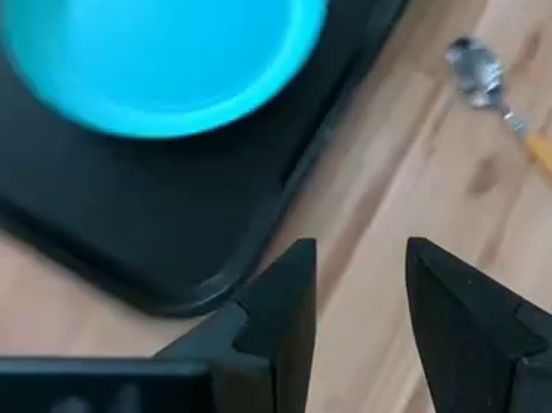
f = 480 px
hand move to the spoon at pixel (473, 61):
Right 118mm, then up 9mm, then forward 327mm.
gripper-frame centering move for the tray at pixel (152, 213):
Left 145mm, then down 100mm.
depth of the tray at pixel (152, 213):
378mm.
